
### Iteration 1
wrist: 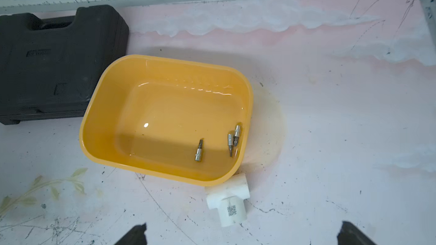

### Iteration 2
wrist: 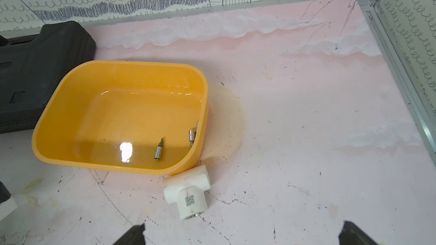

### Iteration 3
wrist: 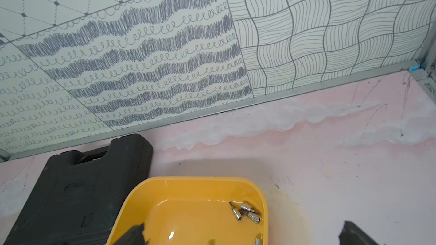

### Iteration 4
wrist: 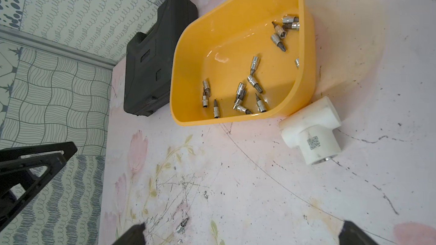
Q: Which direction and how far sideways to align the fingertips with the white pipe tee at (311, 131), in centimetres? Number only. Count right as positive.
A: 7.3
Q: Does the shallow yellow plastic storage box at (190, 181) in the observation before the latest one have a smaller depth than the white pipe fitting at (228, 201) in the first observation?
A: no
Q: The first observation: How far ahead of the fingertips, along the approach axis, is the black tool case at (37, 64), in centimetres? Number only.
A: 27.8
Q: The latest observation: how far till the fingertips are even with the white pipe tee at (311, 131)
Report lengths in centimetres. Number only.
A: 12.5
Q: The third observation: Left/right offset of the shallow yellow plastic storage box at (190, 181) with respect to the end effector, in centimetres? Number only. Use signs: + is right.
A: -8.4
